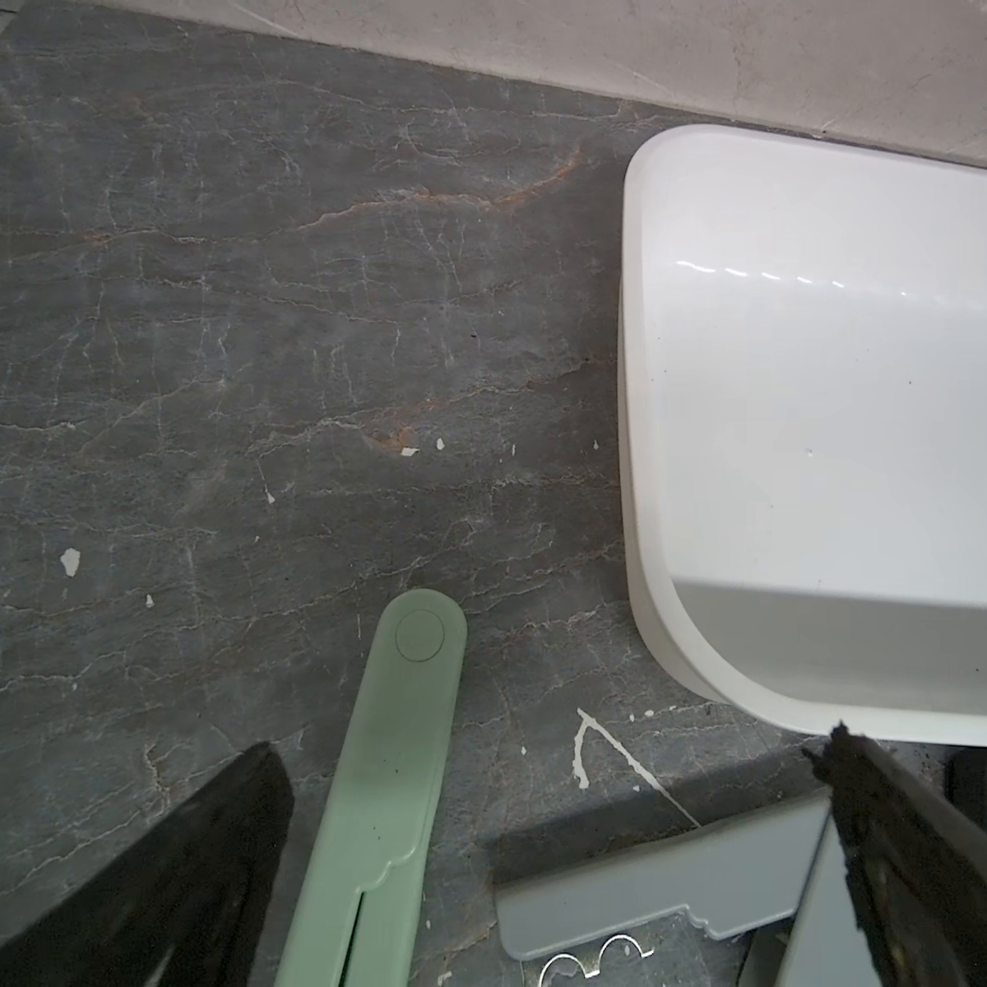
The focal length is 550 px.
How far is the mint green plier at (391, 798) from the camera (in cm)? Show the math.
Actual span: about 3.3 cm
Endpoints: (331, 782), (436, 811)
Span in the image = sqrt((436 - 331)^2 + (811 - 782)^2) = 109 px
Depth = focal length * actual span / span in the image = 550 * 3.3 / 109 = 16.7 cm
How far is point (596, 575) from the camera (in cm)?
23.6
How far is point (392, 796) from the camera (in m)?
0.170
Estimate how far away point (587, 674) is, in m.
0.219
